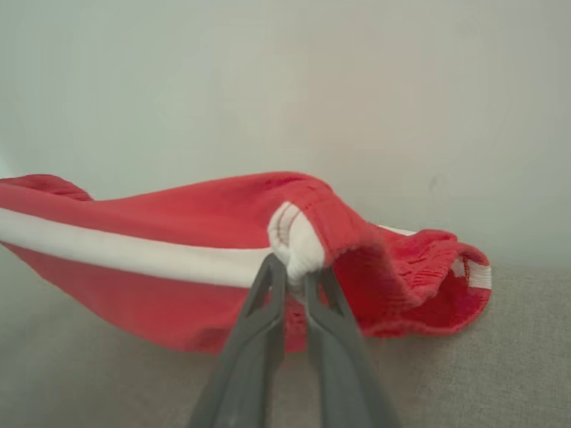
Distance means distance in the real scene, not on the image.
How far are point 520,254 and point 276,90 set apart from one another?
0.338 metres

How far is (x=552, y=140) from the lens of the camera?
33.8cm

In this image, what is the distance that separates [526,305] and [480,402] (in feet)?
0.287

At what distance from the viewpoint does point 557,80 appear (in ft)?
1.039

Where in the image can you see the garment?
[146,233]

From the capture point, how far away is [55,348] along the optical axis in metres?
0.277

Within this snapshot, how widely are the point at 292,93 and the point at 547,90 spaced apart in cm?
25.0

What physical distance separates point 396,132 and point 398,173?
0.046m

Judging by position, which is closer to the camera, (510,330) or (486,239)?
(510,330)

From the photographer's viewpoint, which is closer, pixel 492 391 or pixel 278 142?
pixel 492 391

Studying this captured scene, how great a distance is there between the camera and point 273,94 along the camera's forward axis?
1.415 ft

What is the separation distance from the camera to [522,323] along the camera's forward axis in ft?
0.687

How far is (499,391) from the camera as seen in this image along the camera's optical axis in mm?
172

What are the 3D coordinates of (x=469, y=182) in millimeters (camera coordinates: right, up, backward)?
(203, 35, -395)

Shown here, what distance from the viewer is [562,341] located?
0.191m

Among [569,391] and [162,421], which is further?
[162,421]

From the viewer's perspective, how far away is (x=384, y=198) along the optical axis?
1.435 ft

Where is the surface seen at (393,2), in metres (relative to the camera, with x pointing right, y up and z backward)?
(0.099, 0.194, -0.347)
